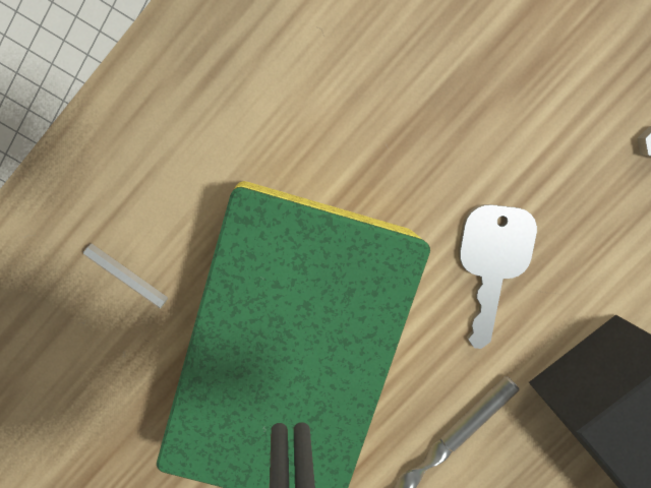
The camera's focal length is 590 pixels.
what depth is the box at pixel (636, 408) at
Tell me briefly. 18.7 centimetres or so.
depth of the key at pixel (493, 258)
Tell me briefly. Close to 21.0 centimetres.
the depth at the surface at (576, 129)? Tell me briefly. It's about 20.6 centimetres away.
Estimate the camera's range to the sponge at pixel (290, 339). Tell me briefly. Estimated at 18.6 centimetres.
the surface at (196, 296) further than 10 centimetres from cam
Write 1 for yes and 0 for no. 1
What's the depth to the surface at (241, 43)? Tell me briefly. 19.2 centimetres, roughly.
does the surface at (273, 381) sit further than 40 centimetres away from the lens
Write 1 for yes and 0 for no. 0
